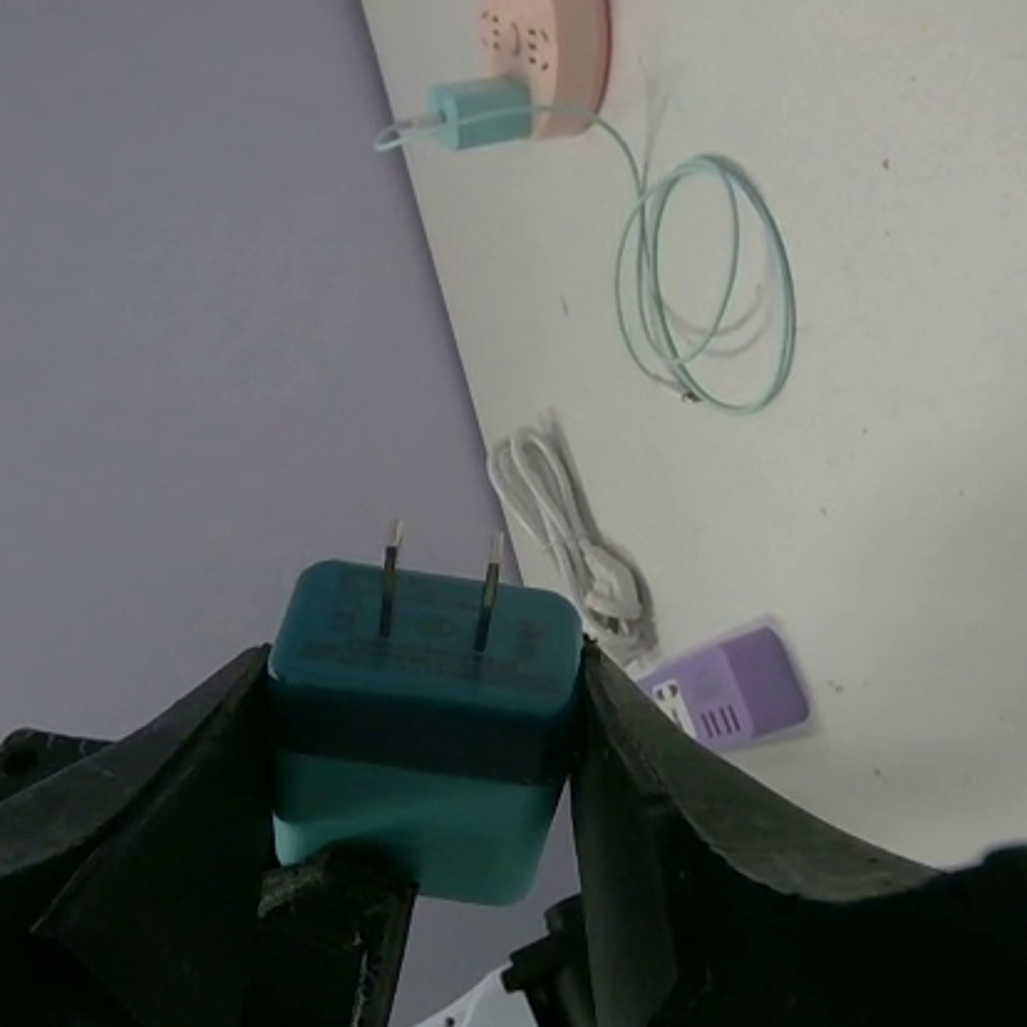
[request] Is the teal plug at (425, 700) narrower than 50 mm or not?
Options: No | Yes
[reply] Yes
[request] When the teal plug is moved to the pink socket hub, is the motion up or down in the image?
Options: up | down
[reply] up
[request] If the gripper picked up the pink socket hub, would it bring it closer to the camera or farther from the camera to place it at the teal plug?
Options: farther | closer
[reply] closer
